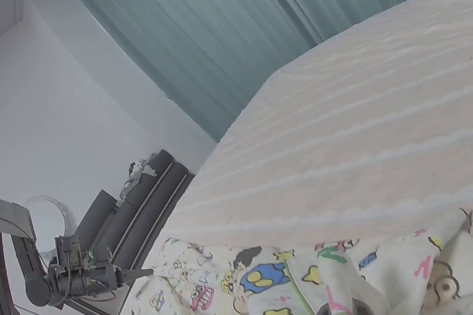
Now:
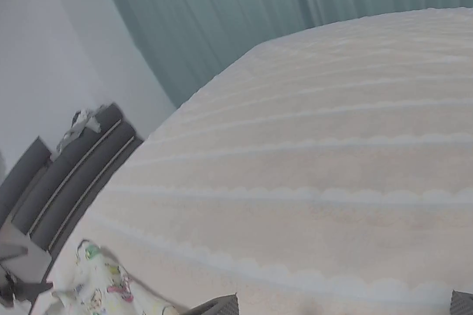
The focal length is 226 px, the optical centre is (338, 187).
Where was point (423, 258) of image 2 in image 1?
[348, 196]
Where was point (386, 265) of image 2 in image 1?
[329, 204]
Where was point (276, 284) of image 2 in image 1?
[276, 228]
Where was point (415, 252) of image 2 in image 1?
[345, 194]
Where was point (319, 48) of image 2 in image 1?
[314, 69]
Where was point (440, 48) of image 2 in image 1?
[400, 44]
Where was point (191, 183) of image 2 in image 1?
[233, 191]
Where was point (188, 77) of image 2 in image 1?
[221, 114]
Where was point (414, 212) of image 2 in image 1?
[349, 172]
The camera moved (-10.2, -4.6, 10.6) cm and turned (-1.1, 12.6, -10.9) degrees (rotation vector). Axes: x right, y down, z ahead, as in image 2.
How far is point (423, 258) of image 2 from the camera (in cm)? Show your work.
In image 1: (348, 196)
Lens distortion: too large to triangulate
Estimated depth ≈ 14.2 cm
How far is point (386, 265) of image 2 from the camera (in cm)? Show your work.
In image 1: (329, 204)
Lens distortion: small
Corrected for the turn = (329, 204) rotated by (1.1, -12.6, 10.9) degrees = (275, 193)
Disparity in x = 275 − 386 = -111 px
Pixels from centre = 275 − 338 = -63 px
Depth = (focal length × move right − pixels from centre × move ahead) ÷ disparity = (226 × (-10.2) − (-63) × 10.6) ÷ (-111) = (-2305.2 − (-667.8)) ÷ (-111) = -1637.4 ÷ (-111) = 14.8 cm
